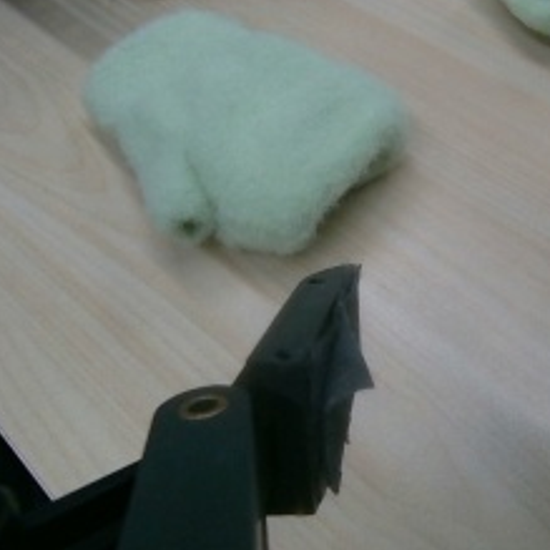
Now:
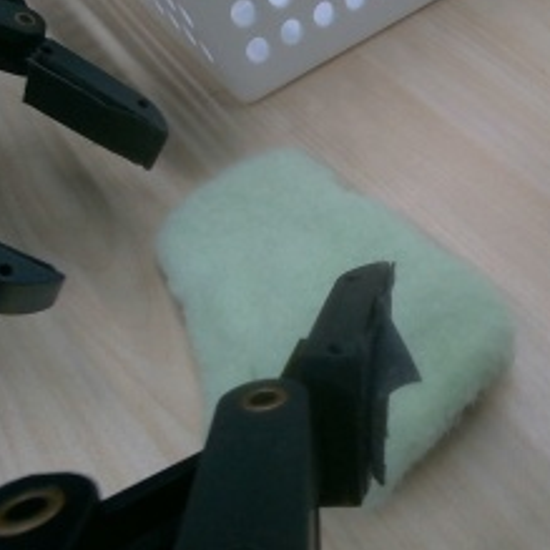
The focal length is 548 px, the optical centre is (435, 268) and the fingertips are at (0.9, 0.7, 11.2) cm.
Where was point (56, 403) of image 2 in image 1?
out of view
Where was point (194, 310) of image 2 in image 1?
[127, 129]
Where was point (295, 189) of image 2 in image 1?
[208, 33]
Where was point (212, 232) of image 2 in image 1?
[136, 72]
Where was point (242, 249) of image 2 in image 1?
[167, 79]
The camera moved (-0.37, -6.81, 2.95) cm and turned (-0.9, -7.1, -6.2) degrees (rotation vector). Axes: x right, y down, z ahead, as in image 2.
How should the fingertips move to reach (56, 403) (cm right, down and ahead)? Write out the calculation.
Match in image 1: out of view, so can't triangulate
Depth by eye: about 16.1 cm
Right of the camera: about -11.3 cm
Down from the camera: about 4.0 cm
From the fingertips = (right, down, depth) - fingertips = (-11.3, 4.0, 16.1) - (0.9, 0.7, 11.2) = (-12.2, 3.3, 4.9) cm
Between the fingers? no
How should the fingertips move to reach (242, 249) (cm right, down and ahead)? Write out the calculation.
Match in image 1: (167, 79)
Lens distortion: small
With the camera's turn undone = (167, 79) rotated by (0.9, 7.1, 6.2) degrees = (266, 56)
Shift in y = 56 - 249 = -193 px
Pixels from centre = 56 - 268 = -212 px
Depth = (focal length * move down - pixels from centre * move ahead) / shift = (548 * (-6.81) - (-212) * 2.95) / (-193) = (-3731.88 - (-625.4)) / (-193) = -3106.48 / (-193) = 16.1 cm
Right of the camera = (x - centre x) * depth / focal length = (242 - 435) * 16.1 / 548 = -5.7 cm
Down from the camera = (y - centre y) * depth / focal length = (249 - 268) * 16.1 / 548 = -0.6 cm
From the fingertips = (right, down, depth) - fingertips = (-5.7, -0.6, 16.1) - (0.9, 0.7, 11.2) = (-6.6, -1.3, 4.9) cm
Between the fingers? no
